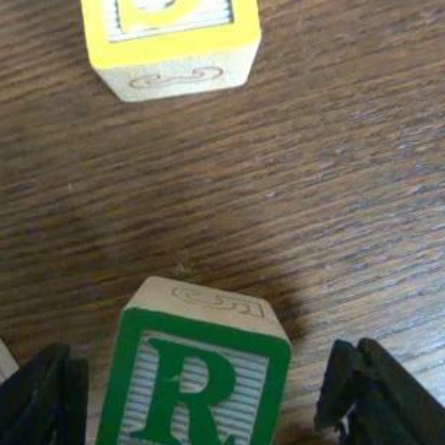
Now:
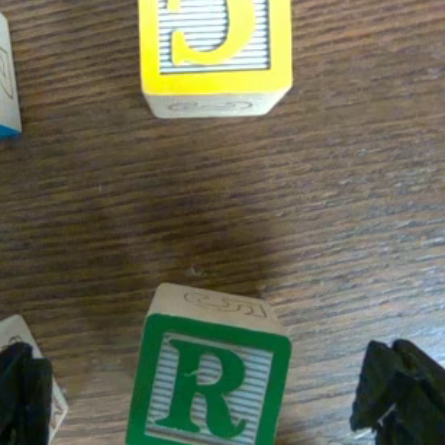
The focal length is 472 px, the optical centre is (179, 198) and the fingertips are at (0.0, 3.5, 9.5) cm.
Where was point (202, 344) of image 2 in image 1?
[187, 344]
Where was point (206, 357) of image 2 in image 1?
[191, 360]
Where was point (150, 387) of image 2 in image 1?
[124, 393]
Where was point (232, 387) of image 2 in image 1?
[220, 397]
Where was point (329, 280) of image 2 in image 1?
[336, 262]
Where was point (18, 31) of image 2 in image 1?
out of view
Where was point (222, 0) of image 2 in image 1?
out of view
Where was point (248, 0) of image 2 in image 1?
out of view
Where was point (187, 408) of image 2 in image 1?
[167, 418]
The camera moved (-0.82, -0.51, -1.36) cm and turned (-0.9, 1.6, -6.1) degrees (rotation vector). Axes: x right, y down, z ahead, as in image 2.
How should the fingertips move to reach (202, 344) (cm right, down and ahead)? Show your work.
Same point in image 1: (187, 344)
Lens distortion: small
With the camera's turn undone = (187, 344) rotated by (0.9, -1.6, 6.1) degrees = (159, 335)
Shift in x = 159 − 202 = -43 px
Pixels from centre = 159 − 179 = -20 px
Depth = (focal length × move right − pixels from centre × move ahead) ÷ shift = (472 × (-0.82) − (-20) × (-1.36)) ÷ (-43) = (-387.04 − 27.2) ÷ (-43) = -414.24 ÷ (-43) = 9.6 cm
Right of the camera = (x − centre x) × depth ÷ focal length = (202 − 179) × 9.6 ÷ 472 = 0.5 cm
Down from the camera = (y − centre y) × depth ÷ focal length = (344 − 198) × 9.6 ÷ 472 = 3.0 cm
Offset = (right, down, depth) − fingertips = (0.5, 3.0, 9.6) − (0.0, 3.5, 9.5) = (0.5, -0.5, 0.1) cm
Would the fingertips close on that exact spot? yes
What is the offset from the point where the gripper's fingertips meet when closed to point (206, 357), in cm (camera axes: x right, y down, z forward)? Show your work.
Same point in image 1: (191, 360)
Lens distortion: small
With the camera's turn undone = (191, 360) rotated by (0.9, -1.6, 6.1) degrees = (161, 351)
Shift in x = 161 − 206 = -45 px
Pixels from centre = 161 − 179 = -18 px
Depth = (focal length × move right − pixels from centre × move ahead) ÷ shift = (472 × (-0.82) − (-18) × (-1.36)) ÷ (-45) = (-387.04 − 24.48) ÷ (-45) = -411.52 ÷ (-45) = 9.1 cm
Right of the camera = (x − centre x) × depth ÷ focal length = (206 − 179) × 9.1 ÷ 472 = 0.5 cm
Down from the camera = (y − centre y) × depth ÷ focal length = (357 − 198) × 9.1 ÷ 472 = 3.1 cm
Offset = (right, down, depth) − fingertips = (0.5, 3.1, 9.1) − (0.0, 3.5, 9.5) = (0.5, -0.4, -0.4) cm
Would the fingertips close on that exact spot? yes
